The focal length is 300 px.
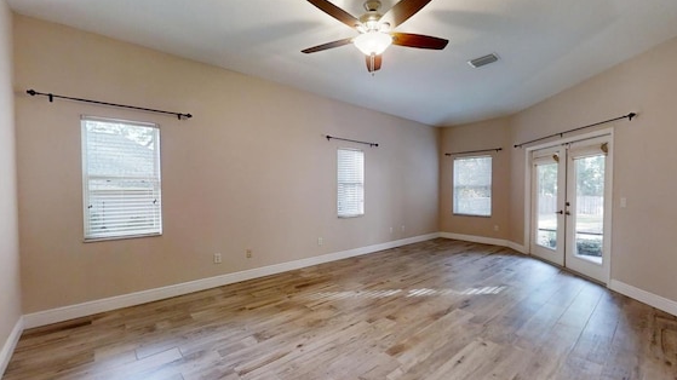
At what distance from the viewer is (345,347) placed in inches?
94.4

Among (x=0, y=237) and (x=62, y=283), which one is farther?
(x=62, y=283)

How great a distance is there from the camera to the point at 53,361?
235 centimetres

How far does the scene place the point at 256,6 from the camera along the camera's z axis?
2.62m

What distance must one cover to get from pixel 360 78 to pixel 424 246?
147 inches

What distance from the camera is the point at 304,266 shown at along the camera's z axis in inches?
188

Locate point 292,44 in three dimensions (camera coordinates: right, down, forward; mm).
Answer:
(-477, -1554, 3278)

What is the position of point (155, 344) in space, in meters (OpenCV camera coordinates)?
(-1.48, 1.26, 2.55)

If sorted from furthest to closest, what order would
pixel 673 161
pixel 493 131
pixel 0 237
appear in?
pixel 493 131
pixel 673 161
pixel 0 237

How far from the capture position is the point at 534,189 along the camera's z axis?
5.31 metres

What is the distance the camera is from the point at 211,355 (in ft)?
7.76

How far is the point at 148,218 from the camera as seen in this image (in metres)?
3.50

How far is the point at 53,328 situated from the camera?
2.88m

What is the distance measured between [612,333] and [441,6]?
317 cm

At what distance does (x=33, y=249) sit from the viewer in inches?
116

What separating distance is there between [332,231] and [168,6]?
12.0ft

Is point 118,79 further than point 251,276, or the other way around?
point 251,276

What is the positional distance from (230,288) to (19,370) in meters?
1.83

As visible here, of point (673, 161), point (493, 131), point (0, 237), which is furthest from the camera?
point (493, 131)

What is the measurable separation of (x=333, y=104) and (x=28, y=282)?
4249 millimetres

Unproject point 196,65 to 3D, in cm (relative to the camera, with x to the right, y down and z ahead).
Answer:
(-171, -151, 381)

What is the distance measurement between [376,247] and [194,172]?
3.51m

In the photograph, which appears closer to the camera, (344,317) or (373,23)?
(373,23)
